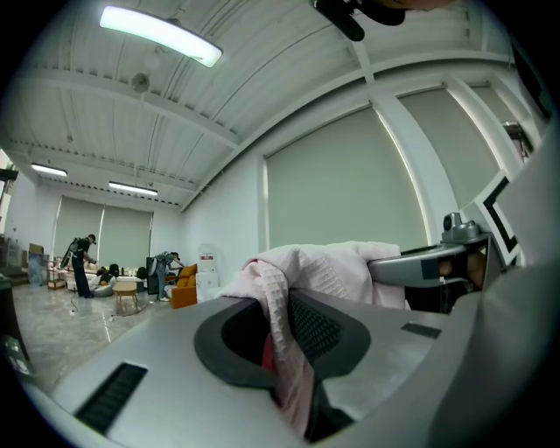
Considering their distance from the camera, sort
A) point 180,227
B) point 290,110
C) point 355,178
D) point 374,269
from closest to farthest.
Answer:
point 374,269 → point 355,178 → point 290,110 → point 180,227

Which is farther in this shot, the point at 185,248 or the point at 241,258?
the point at 185,248

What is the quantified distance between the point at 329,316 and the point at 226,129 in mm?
2275

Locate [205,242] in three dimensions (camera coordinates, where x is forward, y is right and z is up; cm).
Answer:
(253.2, -153.9, -38.3)

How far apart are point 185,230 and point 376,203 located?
15.540 feet

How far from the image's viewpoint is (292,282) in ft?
0.339

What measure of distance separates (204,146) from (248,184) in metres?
1.132

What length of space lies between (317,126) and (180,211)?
477.9cm

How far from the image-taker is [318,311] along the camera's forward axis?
0.066 meters

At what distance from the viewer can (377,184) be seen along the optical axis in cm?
94.8

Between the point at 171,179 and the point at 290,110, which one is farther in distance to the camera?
the point at 171,179

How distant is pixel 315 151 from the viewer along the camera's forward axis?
1374mm

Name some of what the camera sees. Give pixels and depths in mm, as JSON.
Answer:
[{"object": "cloth", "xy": [324, 267], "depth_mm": 115}]

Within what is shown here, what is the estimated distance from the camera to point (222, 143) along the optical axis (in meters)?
1.918

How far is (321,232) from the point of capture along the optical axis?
4.014 ft

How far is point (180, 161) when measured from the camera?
6.892ft

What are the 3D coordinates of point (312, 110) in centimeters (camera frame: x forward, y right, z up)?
(124.1, 39.4, 133.6)

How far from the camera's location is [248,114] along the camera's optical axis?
4.743 feet
